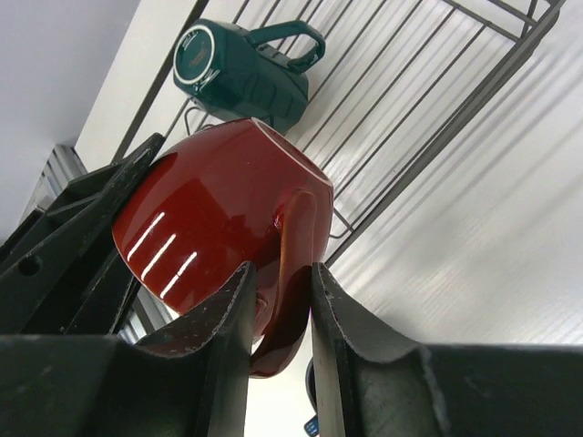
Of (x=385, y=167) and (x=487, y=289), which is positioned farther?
(x=385, y=167)

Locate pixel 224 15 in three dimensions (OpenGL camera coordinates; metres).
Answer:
(-0.085, 0.262, -0.450)

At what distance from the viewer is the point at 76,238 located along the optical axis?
0.520ft

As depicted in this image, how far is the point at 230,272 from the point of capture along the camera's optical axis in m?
0.15

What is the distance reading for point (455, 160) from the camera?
0.30 metres

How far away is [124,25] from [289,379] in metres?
0.65

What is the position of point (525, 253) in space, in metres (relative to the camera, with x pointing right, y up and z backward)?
(0.179, -0.024, -0.270)

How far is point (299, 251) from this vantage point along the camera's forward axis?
0.454 ft

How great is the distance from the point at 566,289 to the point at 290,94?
0.27 m

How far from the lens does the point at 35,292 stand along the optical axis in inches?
6.05

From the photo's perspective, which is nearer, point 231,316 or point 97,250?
point 231,316

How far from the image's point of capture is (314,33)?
12.19 inches

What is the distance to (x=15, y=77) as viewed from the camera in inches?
23.26

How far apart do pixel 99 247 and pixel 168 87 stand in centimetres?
40.0

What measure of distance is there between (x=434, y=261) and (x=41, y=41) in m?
0.68

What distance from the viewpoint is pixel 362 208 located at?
1.110 ft

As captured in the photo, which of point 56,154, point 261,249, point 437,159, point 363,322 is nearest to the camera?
point 363,322

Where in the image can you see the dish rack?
(437,144)
